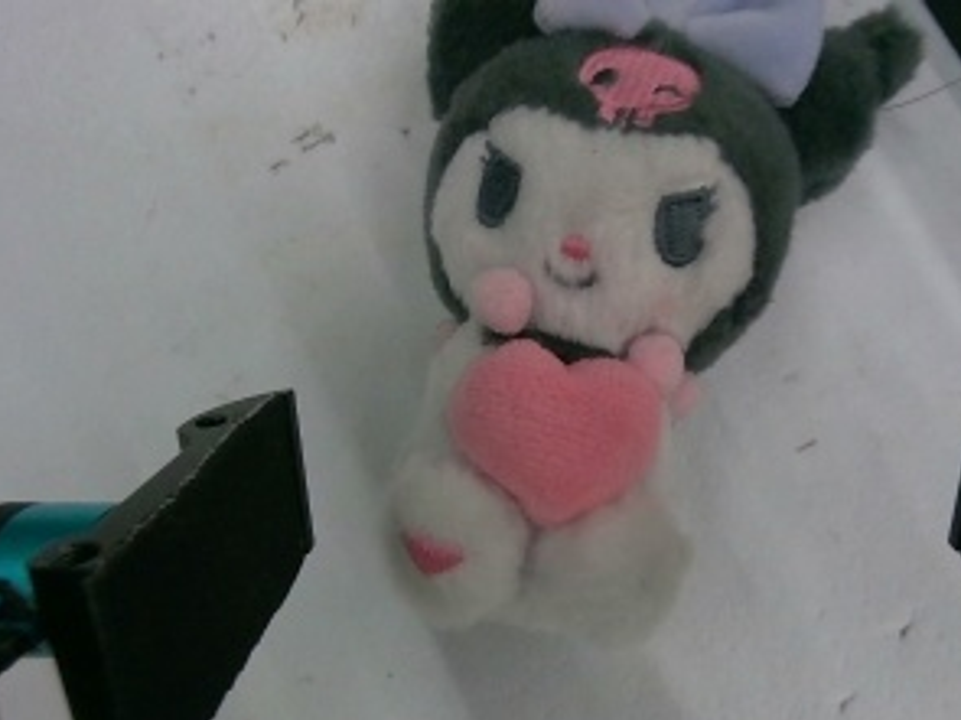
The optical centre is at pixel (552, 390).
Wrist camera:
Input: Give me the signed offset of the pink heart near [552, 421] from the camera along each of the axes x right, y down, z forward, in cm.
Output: (0.0, 0.4, 9.6)
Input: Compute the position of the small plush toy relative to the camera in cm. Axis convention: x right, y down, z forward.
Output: (1.4, -3.9, 10.3)
